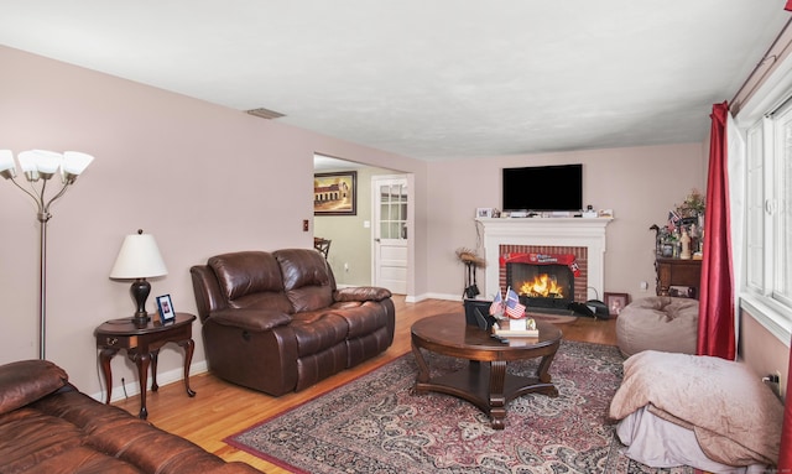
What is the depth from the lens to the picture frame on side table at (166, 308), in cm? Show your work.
Edge pixels: (162, 295), (168, 322)
True size parallel to the image plane ≈ 19.9 cm
Size in the image = √((168 - 162)² + (322 - 295)²) = 28 px
Focal length ≈ 460 px
Distance = focal length · true size / size in the image = 460 · 19.9 / 28 = 326.9 cm
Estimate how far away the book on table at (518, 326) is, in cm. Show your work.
Edge pixels: (491, 328), (537, 327)
True size parallel to the image plane ≈ 30.8 cm
Size in the image = √((537 - 491)² + (328 - 327)²) = 46 px
Distance = focal length · true size / size in the image = 460 · 30.8 / 46 = 308.0 cm
